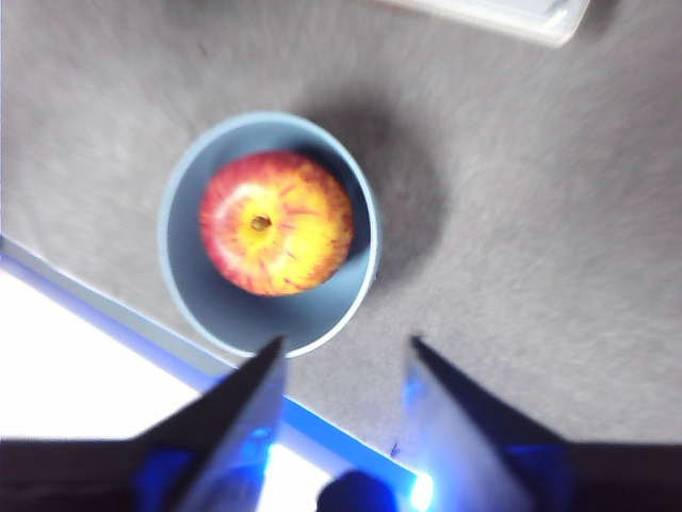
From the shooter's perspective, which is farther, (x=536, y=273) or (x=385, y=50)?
(x=385, y=50)

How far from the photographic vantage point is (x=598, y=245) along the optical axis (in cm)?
23.6

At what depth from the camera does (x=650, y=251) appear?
9.00 inches

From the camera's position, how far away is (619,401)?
236 mm

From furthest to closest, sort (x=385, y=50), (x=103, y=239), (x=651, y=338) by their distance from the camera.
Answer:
1. (x=103, y=239)
2. (x=385, y=50)
3. (x=651, y=338)

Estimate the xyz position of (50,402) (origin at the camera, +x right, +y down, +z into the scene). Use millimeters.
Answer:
(-238, 118, 383)

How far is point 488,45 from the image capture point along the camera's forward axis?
0.828 ft

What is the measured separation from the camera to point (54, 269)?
37.6 centimetres

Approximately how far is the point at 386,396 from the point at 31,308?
30.0 centimetres

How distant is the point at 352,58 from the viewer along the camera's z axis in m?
0.28

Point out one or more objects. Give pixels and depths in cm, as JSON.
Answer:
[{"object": "bowl", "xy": [246, 314], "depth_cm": 27.5}]

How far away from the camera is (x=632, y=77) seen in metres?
0.23

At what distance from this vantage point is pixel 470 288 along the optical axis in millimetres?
260

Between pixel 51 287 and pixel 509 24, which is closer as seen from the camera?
pixel 509 24

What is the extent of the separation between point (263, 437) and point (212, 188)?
16.0 cm

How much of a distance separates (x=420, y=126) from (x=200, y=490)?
230 millimetres

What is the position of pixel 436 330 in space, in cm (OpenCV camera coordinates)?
(4.8, 4.2, 26.7)

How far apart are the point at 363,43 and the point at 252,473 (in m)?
0.25
